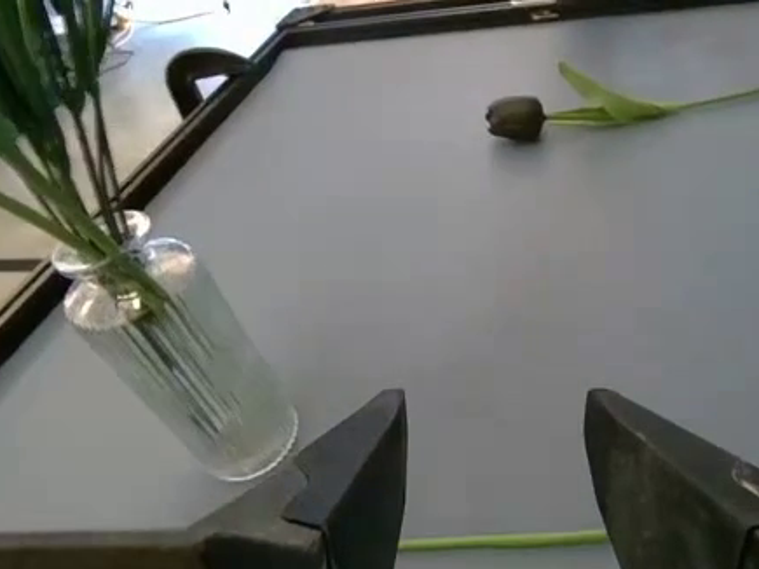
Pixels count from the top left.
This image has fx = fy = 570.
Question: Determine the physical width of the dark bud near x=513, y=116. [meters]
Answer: The span of the dark bud near x=513, y=116 from edge to edge is 0.04 m.

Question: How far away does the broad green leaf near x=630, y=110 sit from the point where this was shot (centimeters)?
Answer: The depth of the broad green leaf near x=630, y=110 is 44 cm.

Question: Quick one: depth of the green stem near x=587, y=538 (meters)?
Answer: Seen from the camera, the green stem near x=587, y=538 lies at a depth of 0.23 m.

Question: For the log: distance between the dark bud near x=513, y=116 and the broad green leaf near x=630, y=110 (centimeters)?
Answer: Going straight from the dark bud near x=513, y=116 to the broad green leaf near x=630, y=110 covers 9 cm.

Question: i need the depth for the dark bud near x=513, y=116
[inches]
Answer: In this image, the depth of the dark bud near x=513, y=116 is roughly 17 in.

